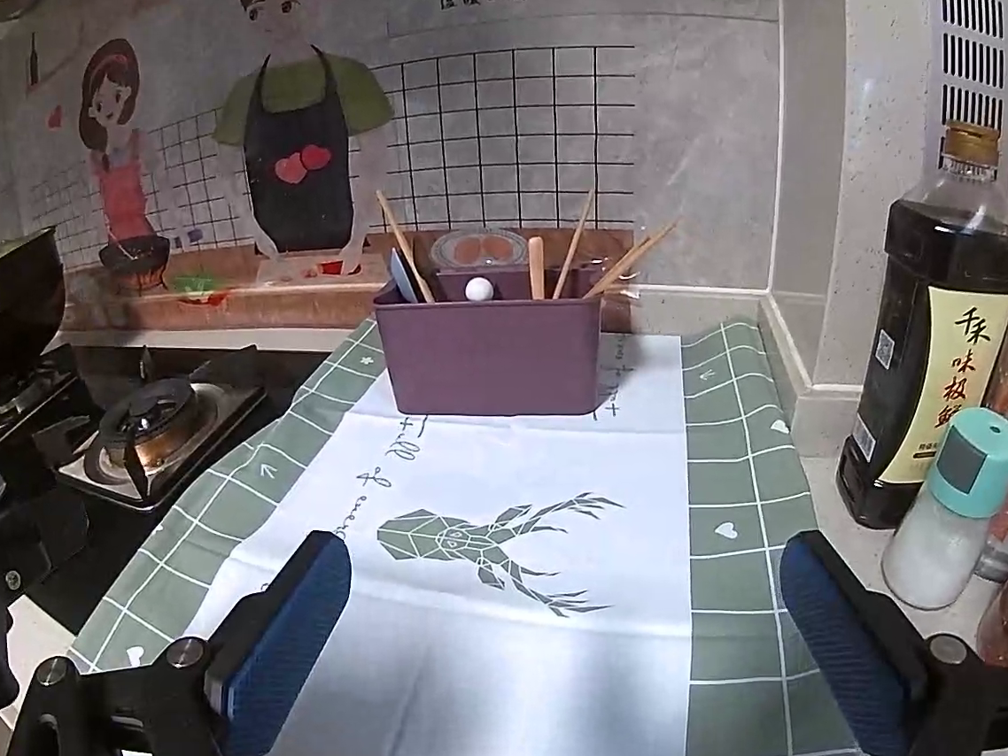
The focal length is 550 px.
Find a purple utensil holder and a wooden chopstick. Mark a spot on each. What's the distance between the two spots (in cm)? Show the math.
Purple utensil holder: pixel (506, 356), depth: about 43.6 cm
Wooden chopstick: pixel (579, 232), depth: about 53.3 cm
Difference in the image plane: about 14.3 cm
Depth difference = 53.3 - 43.6 = 9.7 cm
Straight-line distance = sqrt(difference in the image plane^2 + depth difference^2) = sqrt(14.3^2 + 9.7^2) = 17.3 cm
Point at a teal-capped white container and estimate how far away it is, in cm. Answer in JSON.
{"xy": [929, 559], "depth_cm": 25.1}
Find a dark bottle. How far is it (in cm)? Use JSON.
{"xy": [958, 248], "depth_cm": 22.9}
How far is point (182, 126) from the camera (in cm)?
54.9
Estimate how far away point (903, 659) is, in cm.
6.2
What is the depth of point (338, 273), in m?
0.628
